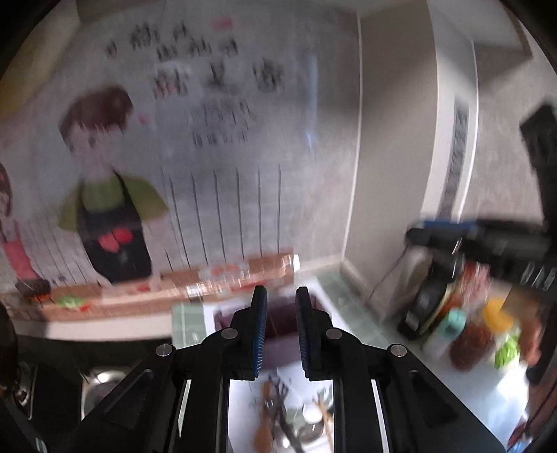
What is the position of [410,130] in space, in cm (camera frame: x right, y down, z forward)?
(22.6, -18.1, 28.6)

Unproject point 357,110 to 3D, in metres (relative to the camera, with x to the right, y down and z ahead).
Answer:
(0.169, -0.271, 0.386)

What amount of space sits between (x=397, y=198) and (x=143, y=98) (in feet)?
1.604

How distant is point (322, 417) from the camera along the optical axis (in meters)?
0.260

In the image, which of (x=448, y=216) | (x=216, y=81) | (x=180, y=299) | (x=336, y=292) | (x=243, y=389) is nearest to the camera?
(x=216, y=81)

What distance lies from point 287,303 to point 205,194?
25.2 cm

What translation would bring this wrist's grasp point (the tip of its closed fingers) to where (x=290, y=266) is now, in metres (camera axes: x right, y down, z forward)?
(0.026, 0.042, 0.394)

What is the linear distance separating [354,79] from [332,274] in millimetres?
487

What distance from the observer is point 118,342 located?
348 mm

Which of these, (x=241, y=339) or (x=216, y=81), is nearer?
(x=241, y=339)

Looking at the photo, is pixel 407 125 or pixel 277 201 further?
pixel 277 201

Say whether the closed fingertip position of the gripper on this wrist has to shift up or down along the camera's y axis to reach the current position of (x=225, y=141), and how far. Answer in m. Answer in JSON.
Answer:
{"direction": "up", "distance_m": 0.198}

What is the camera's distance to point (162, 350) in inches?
2.44

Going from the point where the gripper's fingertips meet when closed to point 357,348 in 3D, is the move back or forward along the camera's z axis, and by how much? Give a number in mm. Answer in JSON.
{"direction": "back", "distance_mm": 65}

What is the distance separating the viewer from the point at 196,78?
0.264 metres

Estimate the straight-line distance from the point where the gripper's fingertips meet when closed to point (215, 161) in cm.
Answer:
29.8

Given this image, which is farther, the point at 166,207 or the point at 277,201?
the point at 277,201

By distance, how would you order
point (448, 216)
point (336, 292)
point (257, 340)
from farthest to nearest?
point (336, 292)
point (448, 216)
point (257, 340)

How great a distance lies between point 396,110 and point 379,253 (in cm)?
29.9

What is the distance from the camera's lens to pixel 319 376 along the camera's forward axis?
2.57 inches

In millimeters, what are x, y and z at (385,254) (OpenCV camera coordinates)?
(225, 41, 416)

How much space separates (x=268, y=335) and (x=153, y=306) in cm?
30.5

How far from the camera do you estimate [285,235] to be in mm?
480

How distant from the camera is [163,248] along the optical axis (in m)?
0.392

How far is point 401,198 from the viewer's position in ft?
1.142

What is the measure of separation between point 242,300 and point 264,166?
317mm

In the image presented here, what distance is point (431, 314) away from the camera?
0.329 metres
